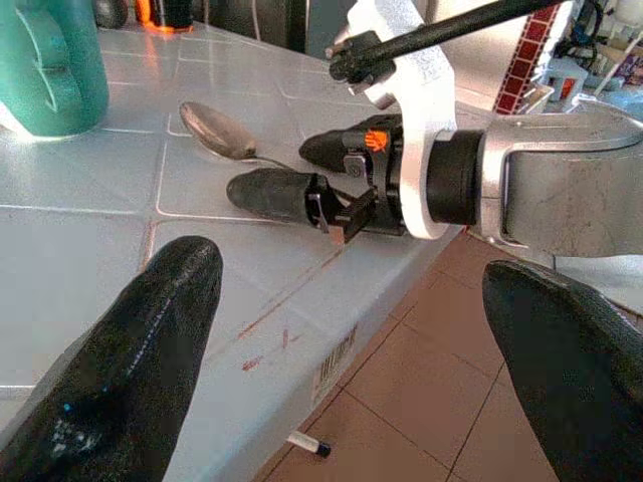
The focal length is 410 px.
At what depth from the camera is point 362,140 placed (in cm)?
20.5

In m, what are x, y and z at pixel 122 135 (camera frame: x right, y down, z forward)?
(-0.156, -0.078, 0.309)

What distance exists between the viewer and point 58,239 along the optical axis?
20.8 cm

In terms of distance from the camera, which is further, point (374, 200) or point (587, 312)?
point (374, 200)

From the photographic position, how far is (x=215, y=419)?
0.144 meters

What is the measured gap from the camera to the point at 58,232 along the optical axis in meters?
0.212

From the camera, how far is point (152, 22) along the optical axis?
58.6 centimetres

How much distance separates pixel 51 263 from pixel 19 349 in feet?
0.168

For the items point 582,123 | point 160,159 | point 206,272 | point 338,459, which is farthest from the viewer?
point 338,459

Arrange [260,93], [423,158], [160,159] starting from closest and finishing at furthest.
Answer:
[423,158] < [160,159] < [260,93]

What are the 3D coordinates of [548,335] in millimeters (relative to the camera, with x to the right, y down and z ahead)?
(42, 19, 76)

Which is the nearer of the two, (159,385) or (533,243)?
(159,385)

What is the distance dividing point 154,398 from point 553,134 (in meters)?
0.170

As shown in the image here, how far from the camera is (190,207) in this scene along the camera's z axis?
24.2cm

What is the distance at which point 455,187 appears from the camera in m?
0.189

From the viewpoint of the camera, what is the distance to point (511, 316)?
8.9 cm

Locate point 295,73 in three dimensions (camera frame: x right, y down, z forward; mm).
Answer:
(-36, -195, 487)

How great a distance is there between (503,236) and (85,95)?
0.933ft

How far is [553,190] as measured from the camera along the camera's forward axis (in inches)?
6.45

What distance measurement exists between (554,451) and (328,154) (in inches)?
9.18

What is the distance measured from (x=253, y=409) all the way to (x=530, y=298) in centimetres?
10.8

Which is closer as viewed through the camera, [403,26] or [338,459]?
[403,26]

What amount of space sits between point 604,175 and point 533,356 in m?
0.109
